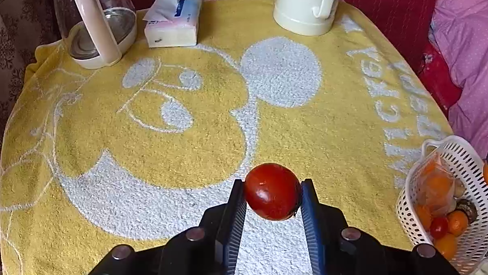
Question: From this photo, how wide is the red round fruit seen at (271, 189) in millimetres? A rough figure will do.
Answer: around 26 mm

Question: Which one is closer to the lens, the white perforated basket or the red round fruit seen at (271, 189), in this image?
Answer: the red round fruit

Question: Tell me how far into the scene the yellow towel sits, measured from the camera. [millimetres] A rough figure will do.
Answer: around 294 mm

